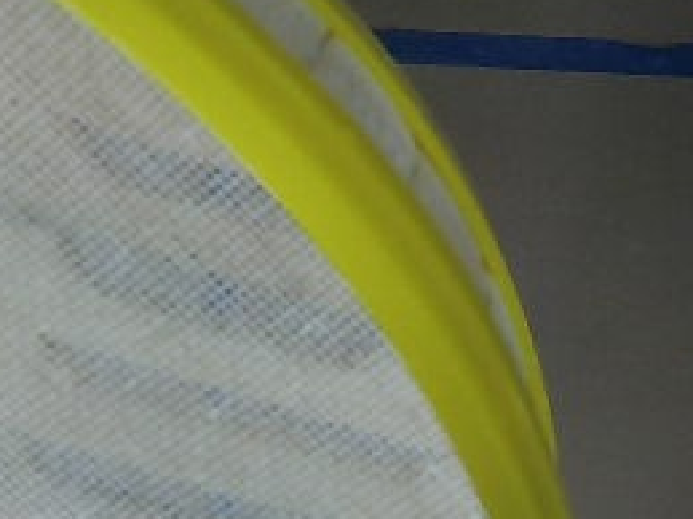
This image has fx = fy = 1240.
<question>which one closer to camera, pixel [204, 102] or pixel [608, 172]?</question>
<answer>Closer: pixel [204, 102]</answer>
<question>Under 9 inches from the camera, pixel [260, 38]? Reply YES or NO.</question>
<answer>YES.</answer>
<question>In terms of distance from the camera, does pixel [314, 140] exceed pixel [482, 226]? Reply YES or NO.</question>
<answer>NO.</answer>
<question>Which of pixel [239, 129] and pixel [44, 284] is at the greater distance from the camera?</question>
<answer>Pixel [44, 284] is more distant.</answer>
